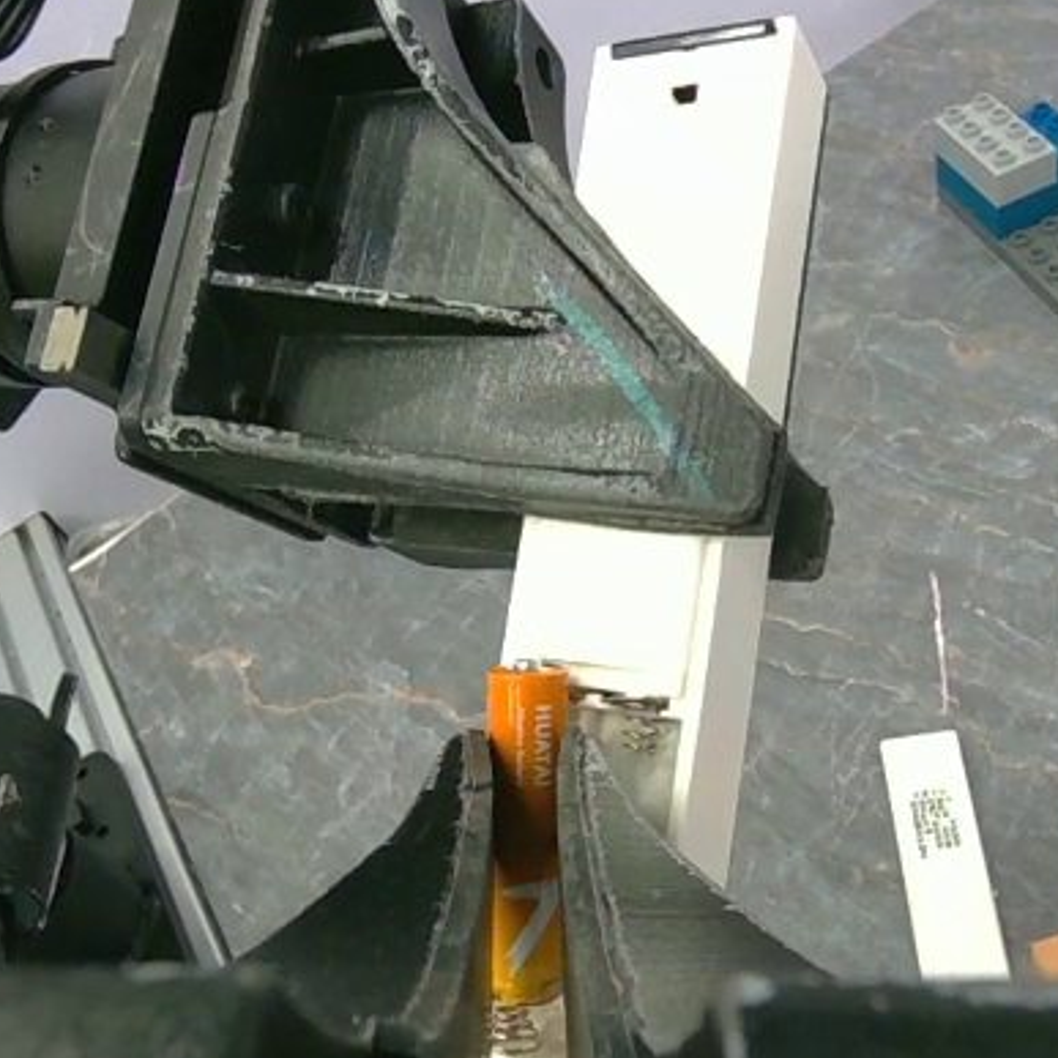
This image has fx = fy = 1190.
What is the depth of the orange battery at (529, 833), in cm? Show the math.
Actual size: about 4.1 cm
Edge pixels: (529, 662), (529, 1004)
Size in pixels = 1004 - 662 = 342 px
Distance = focal length * actual size / size in pixels = 1190 * 4.1 / 342 = 14.3 cm
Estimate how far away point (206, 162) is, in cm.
16.5
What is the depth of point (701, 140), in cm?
15.8
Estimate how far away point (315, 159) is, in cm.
17.5
